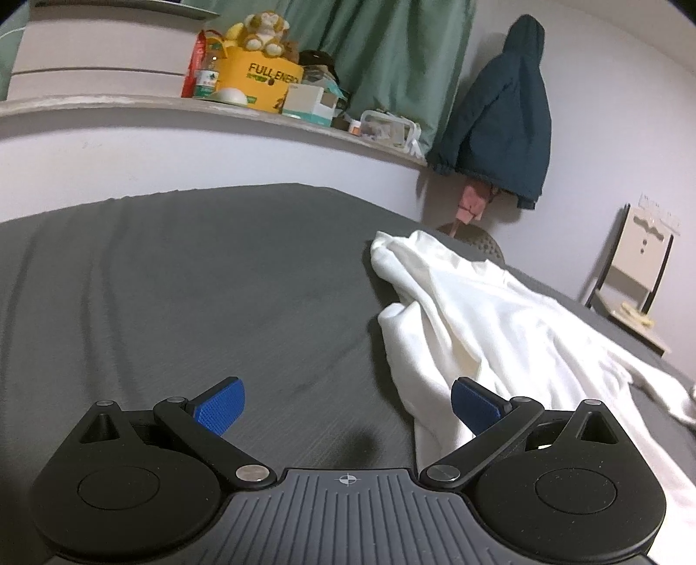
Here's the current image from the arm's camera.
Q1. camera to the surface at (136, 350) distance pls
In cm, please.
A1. ~14.8 centimeters

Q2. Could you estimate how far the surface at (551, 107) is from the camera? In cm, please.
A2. ~122.5 centimeters

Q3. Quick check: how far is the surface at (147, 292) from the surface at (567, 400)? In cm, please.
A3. ~33.7 centimeters

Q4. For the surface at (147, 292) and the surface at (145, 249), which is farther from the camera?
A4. the surface at (145, 249)

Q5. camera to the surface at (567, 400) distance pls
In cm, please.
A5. ~22.0 centimeters

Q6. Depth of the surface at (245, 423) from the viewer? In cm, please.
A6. ~13.6 centimeters

